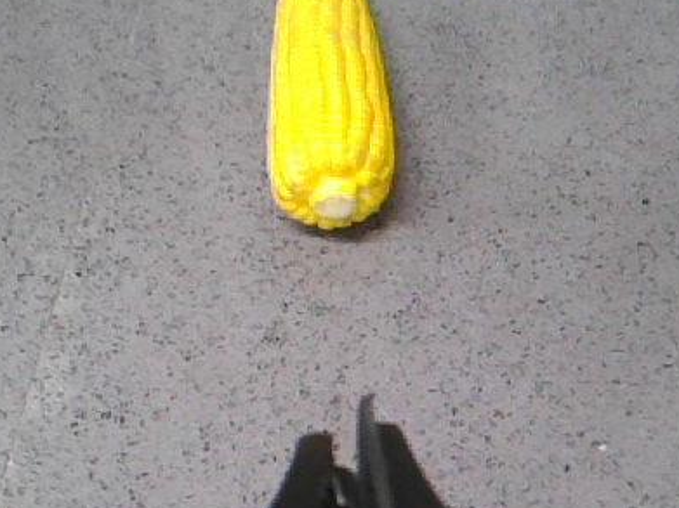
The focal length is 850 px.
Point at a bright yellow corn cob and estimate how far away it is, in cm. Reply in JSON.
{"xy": [332, 151], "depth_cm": 32.5}
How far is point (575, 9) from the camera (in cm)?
45.3
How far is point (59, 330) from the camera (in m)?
0.323
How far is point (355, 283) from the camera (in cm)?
33.8
